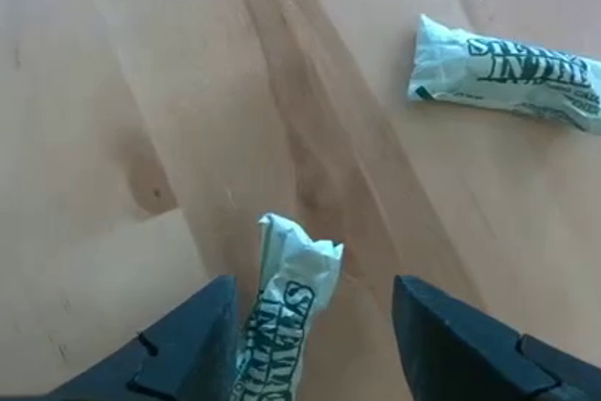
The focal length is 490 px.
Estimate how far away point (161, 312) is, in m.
0.111
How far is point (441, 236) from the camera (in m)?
0.120
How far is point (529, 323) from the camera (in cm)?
12.0
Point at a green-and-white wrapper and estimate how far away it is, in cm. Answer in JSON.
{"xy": [477, 70], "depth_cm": 11.5}
